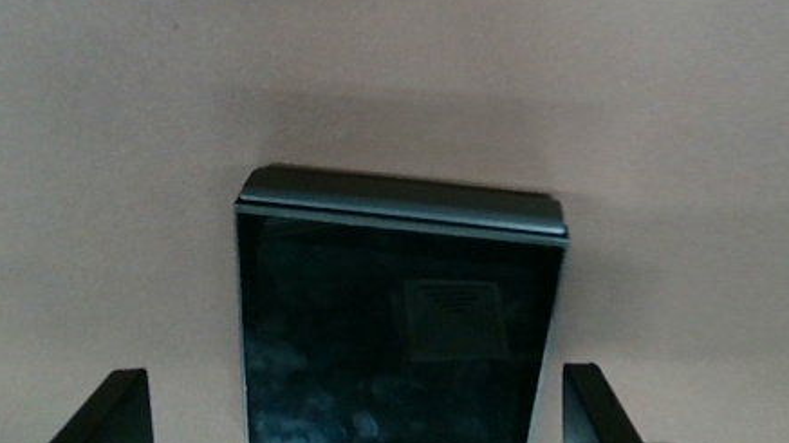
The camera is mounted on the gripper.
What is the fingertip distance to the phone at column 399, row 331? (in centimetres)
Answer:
1.8 cm
